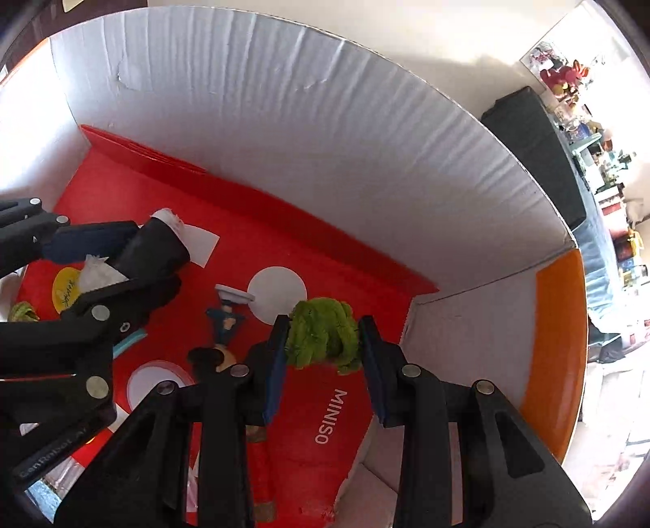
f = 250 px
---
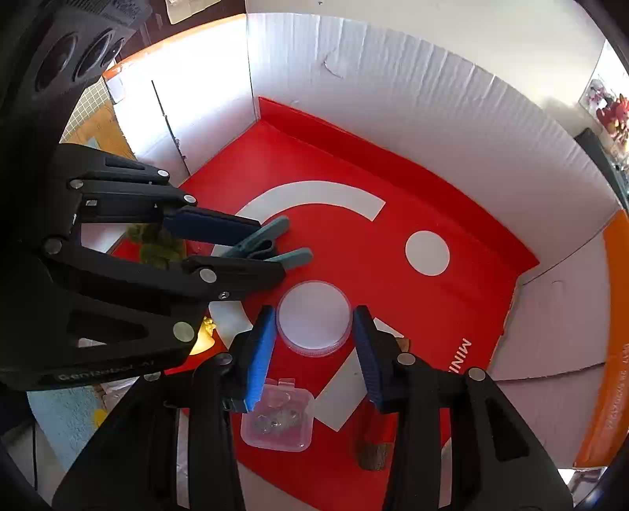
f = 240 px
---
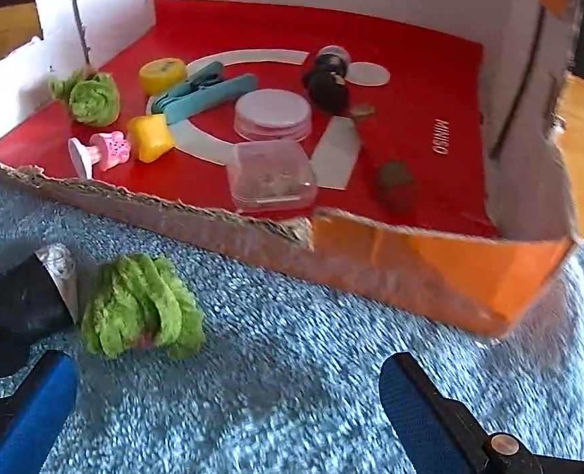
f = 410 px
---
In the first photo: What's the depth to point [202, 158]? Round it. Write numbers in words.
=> Ten centimetres.
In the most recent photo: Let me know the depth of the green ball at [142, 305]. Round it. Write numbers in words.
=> Twelve centimetres.
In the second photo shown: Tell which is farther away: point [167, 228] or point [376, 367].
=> Point [167, 228].
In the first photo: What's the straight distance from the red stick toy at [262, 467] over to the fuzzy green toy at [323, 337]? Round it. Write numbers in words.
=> Eight centimetres.
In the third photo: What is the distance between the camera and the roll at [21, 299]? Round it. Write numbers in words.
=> Twelve centimetres.
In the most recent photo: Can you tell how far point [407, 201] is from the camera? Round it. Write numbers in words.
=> Sixteen centimetres.
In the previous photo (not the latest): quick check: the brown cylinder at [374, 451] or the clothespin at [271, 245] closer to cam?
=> The brown cylinder.
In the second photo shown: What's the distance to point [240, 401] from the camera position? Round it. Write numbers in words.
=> Six centimetres.
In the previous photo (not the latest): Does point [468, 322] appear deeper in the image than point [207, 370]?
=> Yep.
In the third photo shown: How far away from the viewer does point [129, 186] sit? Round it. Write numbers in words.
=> Seventeen centimetres.
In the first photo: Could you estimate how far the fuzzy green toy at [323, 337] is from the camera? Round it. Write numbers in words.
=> Ten centimetres.
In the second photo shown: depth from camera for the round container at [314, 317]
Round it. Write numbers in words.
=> Eleven centimetres.
